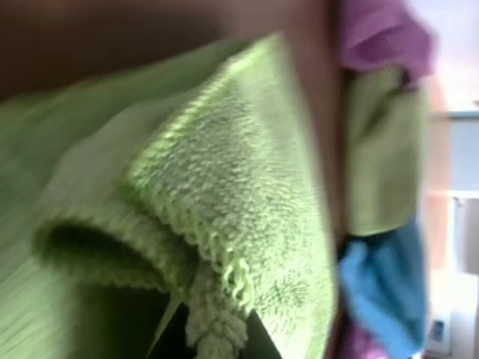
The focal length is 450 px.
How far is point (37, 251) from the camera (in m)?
0.103
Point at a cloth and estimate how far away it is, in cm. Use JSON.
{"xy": [383, 260], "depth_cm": 42.9}
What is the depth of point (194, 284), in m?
0.085
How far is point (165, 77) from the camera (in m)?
0.148
